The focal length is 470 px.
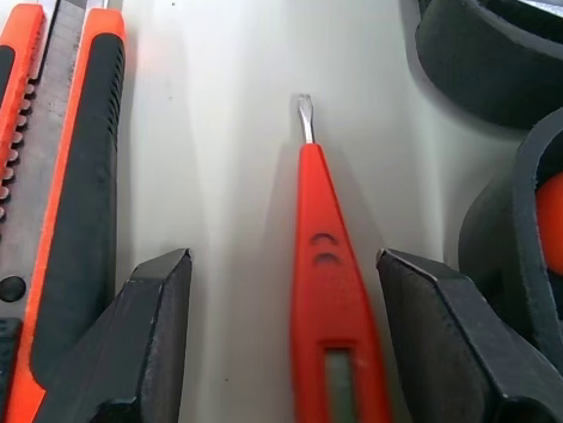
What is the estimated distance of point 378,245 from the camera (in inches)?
4.43

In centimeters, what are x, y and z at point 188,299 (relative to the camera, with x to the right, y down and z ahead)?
(-2.1, 1.9, 10.1)

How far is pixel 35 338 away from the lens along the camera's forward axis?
0.251 ft

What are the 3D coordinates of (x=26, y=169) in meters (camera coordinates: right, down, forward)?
(-0.058, -0.010, 0.103)

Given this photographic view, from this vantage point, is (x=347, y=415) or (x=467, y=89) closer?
(x=347, y=415)

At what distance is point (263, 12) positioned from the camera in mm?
152

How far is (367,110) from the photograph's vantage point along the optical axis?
0.135 metres

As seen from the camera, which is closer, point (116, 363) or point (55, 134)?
point (116, 363)

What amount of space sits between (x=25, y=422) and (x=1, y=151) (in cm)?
5.9

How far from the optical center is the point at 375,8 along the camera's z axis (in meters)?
0.159

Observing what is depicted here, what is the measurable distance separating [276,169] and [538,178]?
0.059 metres

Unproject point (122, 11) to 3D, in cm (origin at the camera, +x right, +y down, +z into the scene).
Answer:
(-4.8, -6.1, 14.2)

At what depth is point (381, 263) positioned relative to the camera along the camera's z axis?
0.346 feet

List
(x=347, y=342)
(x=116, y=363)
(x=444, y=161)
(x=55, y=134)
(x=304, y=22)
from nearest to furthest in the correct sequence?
(x=116, y=363), (x=347, y=342), (x=55, y=134), (x=444, y=161), (x=304, y=22)

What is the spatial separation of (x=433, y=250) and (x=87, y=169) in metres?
0.080

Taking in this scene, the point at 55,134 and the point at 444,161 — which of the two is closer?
the point at 55,134

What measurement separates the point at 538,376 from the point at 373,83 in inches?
3.89

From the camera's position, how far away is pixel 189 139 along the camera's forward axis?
12.3 centimetres

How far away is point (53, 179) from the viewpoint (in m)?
0.100

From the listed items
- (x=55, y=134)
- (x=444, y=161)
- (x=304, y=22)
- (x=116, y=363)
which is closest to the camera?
(x=116, y=363)

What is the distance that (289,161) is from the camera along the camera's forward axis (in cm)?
12.3

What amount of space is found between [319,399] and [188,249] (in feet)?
0.149
